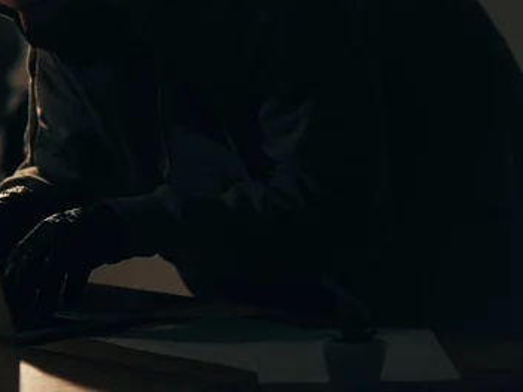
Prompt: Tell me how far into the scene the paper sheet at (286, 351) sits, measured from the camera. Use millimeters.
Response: 2165

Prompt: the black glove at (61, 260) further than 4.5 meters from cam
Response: no

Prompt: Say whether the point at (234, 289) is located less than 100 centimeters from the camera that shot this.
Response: no

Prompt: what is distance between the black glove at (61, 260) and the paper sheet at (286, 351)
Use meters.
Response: 0.282

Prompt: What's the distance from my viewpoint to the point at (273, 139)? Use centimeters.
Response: 232.6

